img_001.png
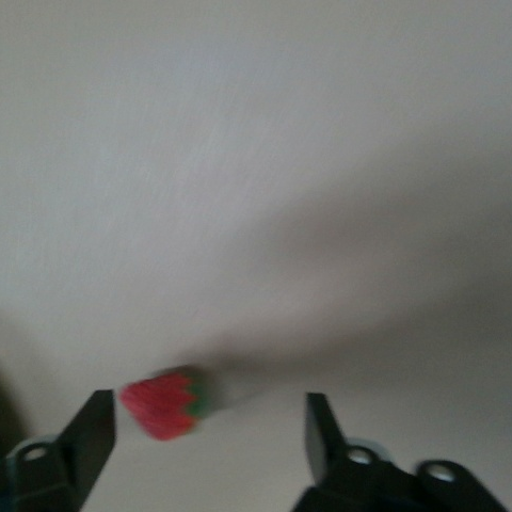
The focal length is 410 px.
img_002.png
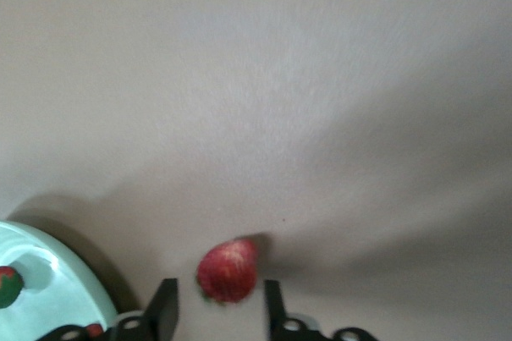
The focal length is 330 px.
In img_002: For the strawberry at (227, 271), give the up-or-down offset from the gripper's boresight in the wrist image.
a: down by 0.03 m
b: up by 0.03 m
b
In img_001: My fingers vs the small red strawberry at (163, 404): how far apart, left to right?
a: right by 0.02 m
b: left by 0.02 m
b
